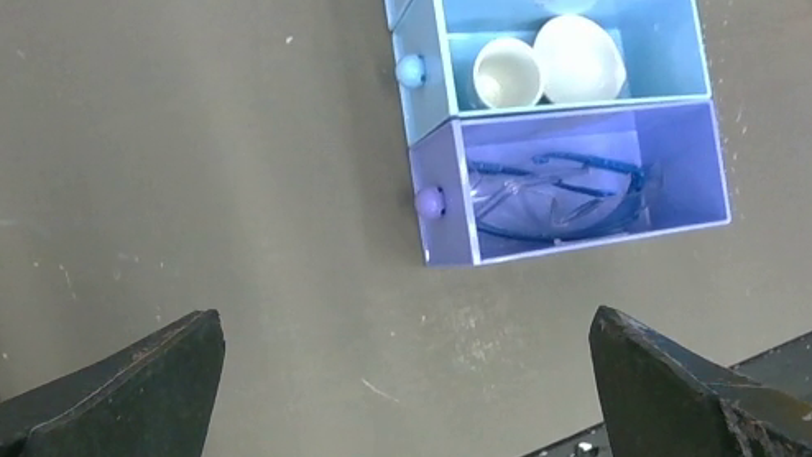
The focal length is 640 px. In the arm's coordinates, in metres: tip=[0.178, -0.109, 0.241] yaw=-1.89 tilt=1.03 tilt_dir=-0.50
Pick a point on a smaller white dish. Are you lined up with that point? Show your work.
Smaller white dish: at (582, 66)
Going straight down, the gripper lands at: (294, 329)
Gap right in the picture ≈ 0.176 m
Gap up in the picture ≈ 0.167 m
Picture right, in the arm's axes = (cos(yaw), sin(yaw)) = (cos(-1.89), sin(-1.89)) = (-0.314, -0.949)
Picture up, in the arm's axes = (-sin(yaw), cos(yaw)) = (0.949, -0.314)
Move = gap right * picture right + gap up * picture up = 0.176 * (-0.314, -0.949) + 0.167 * (0.949, -0.314) = (0.103, -0.219) m
Goal = tip + move = (0.178, -0.109) + (0.103, -0.219) = (0.281, -0.328) m
Distance to move = sqrt(0.103^2 + (-0.219)^2) = 0.242 m
Lined up (within 0.02 m)? 0.242 >= 0.02, so no
